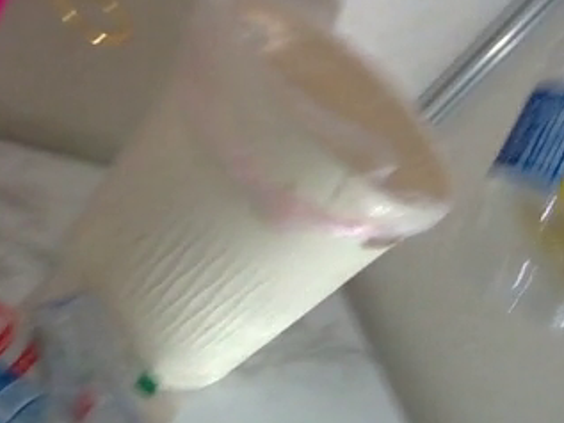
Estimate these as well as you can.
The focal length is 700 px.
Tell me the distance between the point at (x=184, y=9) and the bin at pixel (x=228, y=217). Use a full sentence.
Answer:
A string stretched from the point at (x=184, y=9) to the bin at pixel (x=228, y=217) would measure 295mm.
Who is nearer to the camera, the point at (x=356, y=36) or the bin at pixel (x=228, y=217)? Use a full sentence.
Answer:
For the point at (x=356, y=36) versus the bin at pixel (x=228, y=217), closer to the camera is the bin at pixel (x=228, y=217).
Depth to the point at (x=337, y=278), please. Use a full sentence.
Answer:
The range from the camera to the point at (x=337, y=278) is 594mm.
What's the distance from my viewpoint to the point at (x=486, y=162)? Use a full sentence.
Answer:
The point at (x=486, y=162) is at a depth of 936mm.
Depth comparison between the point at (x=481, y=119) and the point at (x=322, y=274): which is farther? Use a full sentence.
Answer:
Of the point at (x=481, y=119) and the point at (x=322, y=274), the camera is farther from the point at (x=481, y=119).
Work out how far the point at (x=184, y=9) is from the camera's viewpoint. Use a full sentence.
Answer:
Measured from the camera, the point at (x=184, y=9) is 722mm away.
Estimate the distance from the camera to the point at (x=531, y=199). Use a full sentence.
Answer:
From the lens, the point at (x=531, y=199) is about 286mm away.
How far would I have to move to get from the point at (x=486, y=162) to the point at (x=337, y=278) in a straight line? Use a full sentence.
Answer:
The straight-line distance between the point at (x=486, y=162) and the point at (x=337, y=278) is 427mm.
